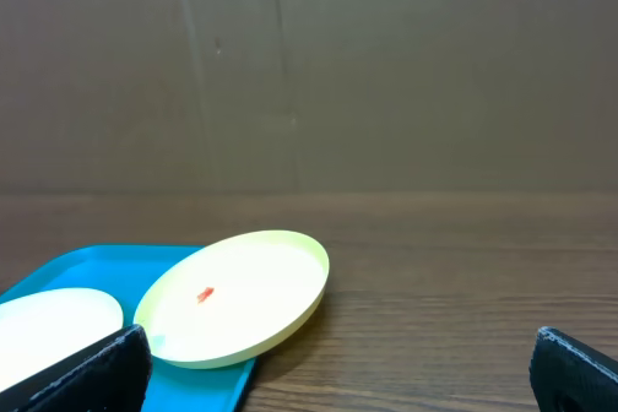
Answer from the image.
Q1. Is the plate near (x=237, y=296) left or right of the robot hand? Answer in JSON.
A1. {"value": "left"}

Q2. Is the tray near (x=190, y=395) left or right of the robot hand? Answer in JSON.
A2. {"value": "left"}

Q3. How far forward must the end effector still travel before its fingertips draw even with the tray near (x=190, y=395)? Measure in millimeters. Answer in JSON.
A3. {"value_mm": 141}

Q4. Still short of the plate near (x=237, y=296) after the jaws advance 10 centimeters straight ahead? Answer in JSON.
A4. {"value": true}

